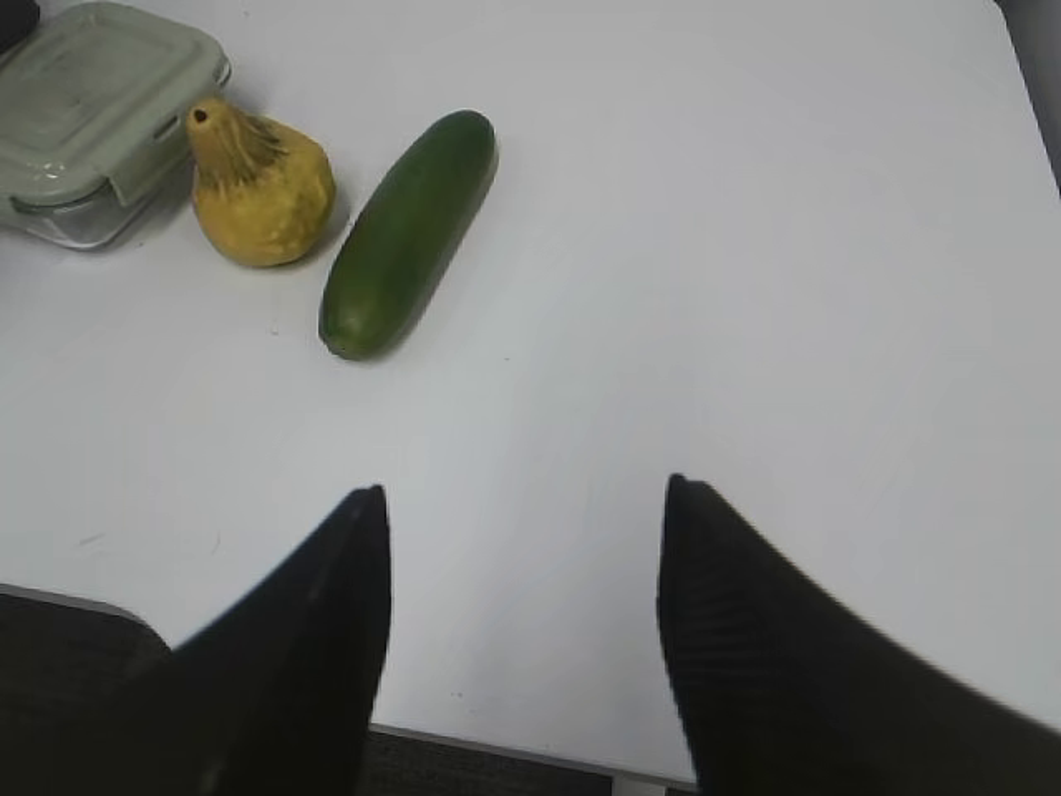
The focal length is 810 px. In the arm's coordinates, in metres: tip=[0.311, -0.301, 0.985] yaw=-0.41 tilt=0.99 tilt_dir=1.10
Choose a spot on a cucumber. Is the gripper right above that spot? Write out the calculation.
Cucumber: pixel (406, 228)
Spot straight below the gripper: (462, 755)
Gap right in the image ≈ -0.035 m
Gap up in the image ≈ 0.234 m
Image right, in the arm's axes = (cos(yaw), sin(yaw)) = (cos(-0.41), sin(-0.41)) = (0.917, -0.399)
Image up, in the arm's axes = (-sin(yaw), cos(yaw)) = (0.399, 0.917)
Move = gap right · image right + gap up · image up = -0.035 · (0.917, -0.399) + 0.234 · (0.399, 0.917) = (0.061, 0.229) m
Goal = tip + move = (0.311, -0.301) + (0.061, 0.229) = (0.372, -0.072) m
Distance to move = √(0.061² + 0.229²) = 0.237 m
Lined up (within 0.02 m)? 0.237 ≥ 0.02, so no
